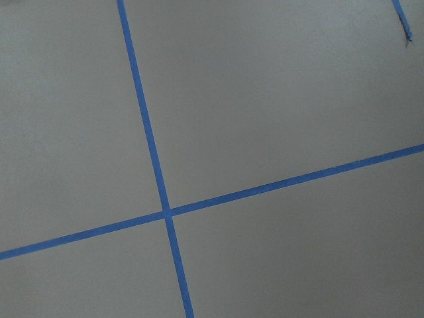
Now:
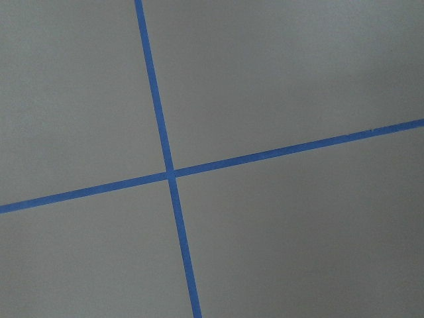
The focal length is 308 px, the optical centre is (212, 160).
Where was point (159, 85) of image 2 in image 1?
[153, 127]
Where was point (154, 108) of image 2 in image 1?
[149, 150]
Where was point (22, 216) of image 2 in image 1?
[25, 261]
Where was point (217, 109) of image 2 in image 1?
[209, 148]
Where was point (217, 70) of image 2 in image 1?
[207, 111]
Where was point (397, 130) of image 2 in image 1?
[382, 160]
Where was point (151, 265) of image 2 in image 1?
[151, 304]
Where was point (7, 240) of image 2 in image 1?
[11, 285]
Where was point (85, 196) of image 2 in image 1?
[86, 238]
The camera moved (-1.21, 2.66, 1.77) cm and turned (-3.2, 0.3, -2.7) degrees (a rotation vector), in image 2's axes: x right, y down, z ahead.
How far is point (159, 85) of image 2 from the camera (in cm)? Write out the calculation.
In image 1: (153, 127)
Lens distortion: small
With the camera's turn undone = (153, 127) rotated by (3.2, -0.3, 2.7) degrees = (153, 107)
Shift in y = 107 - 85 = 22 px
Pixels from centre = 107 - 160 = -53 px
Depth = (focal length · move down - pixels from centre · move ahead) / shift = (308 · 2.66 - (-53) · 1.77) / 22 = (819.28 - (-93.81)) / 22 = 913.09 / 22 = 41.5 cm
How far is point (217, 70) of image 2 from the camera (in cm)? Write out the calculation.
In image 1: (207, 111)
Lens distortion: small
With the camera's turn undone = (207, 111) rotated by (3.2, -0.3, 2.7) degrees = (208, 93)
Shift in y = 93 - 70 = 23 px
Pixels from centre = 93 - 160 = -67 px
Depth = (focal length · move down - pixels from centre · move ahead) / shift = (308 · 2.66 - (-67) · 1.77) / 23 = (819.28 - (-118.59)) / 23 = 937.87 / 23 = 40.8 cm
